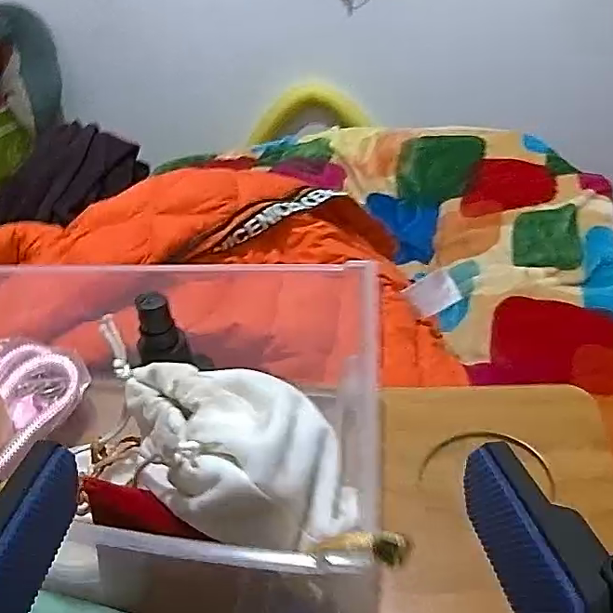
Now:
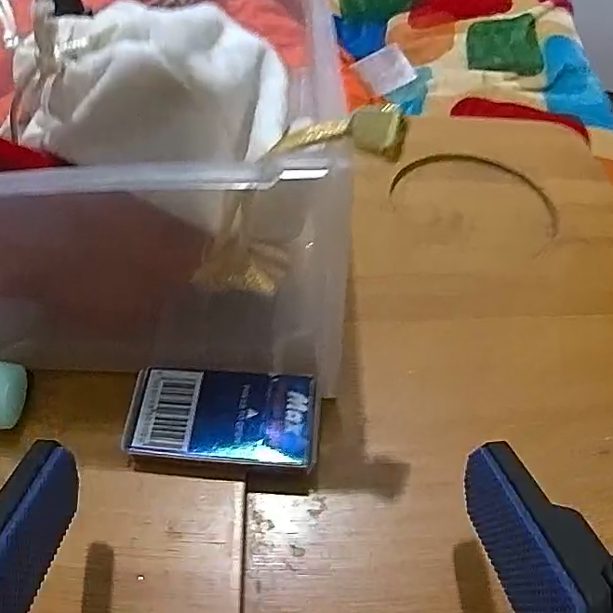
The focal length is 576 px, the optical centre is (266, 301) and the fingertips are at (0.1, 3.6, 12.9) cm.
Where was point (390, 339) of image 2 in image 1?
[404, 608]
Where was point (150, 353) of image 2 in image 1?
out of view
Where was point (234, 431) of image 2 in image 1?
out of view
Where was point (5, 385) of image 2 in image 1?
out of view
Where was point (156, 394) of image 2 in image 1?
out of view
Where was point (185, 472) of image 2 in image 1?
out of view
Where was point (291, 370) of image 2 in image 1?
out of view
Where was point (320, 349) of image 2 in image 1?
out of view
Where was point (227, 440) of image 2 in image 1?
out of view
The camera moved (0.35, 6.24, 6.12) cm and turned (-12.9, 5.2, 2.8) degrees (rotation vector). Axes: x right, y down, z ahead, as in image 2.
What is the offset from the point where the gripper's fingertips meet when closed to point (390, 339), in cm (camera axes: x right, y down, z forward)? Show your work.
In image 1: (404, 608)
Lens distortion: too large to triangulate
Depth ≈ 17.3 cm
Right of the camera = (x - centre x) × depth / focal length = (390 - 266) × 17.3 / 576 = 3.7 cm
Down from the camera = (y - centre y) × depth / focal length = (339 - 301) × 17.3 / 576 = 1.1 cm
Offset = (right, down, depth) - fingertips = (3.7, 1.1, 17.3) - (0.1, 3.6, 12.9) = (3.6, -2.5, 4.4) cm
Between the fingers? no
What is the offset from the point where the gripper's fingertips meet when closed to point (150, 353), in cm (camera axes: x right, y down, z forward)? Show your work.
In image 1: out of view, so can't triangulate
Depth ≈ 15.6 cm
Right of the camera = (x - centre x) × depth / focal length = (150 - 266) × 15.6 / 576 = -3.1 cm
Down from the camera = (y - centre y) × depth / focal length = (353 - 301) × 15.6 / 576 = 1.4 cm
Offset = (right, down, depth) - fingertips = (-3.1, 1.4, 15.6) - (0.1, 3.6, 12.9) = (-3.2, -2.2, 2.7) cm
Between the fingers? no
